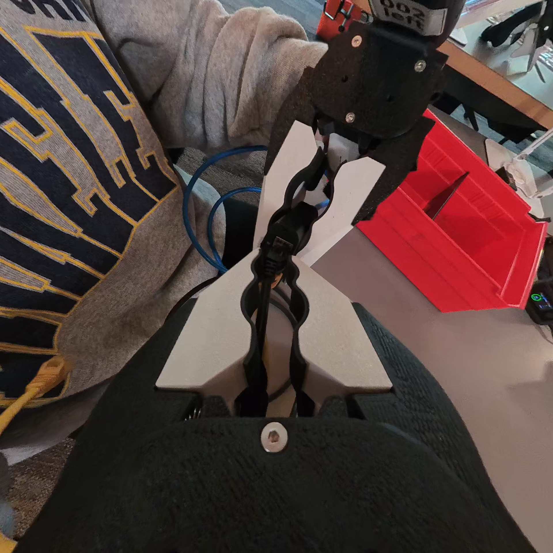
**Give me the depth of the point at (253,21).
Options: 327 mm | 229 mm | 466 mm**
229 mm

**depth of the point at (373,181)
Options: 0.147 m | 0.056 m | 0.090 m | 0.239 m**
0.147 m

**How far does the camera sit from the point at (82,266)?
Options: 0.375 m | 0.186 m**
0.186 m

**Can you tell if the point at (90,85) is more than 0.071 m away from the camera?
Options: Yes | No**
Yes

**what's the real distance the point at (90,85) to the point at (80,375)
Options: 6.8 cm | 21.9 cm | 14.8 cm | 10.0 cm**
21.9 cm

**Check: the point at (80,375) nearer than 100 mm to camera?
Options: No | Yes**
No

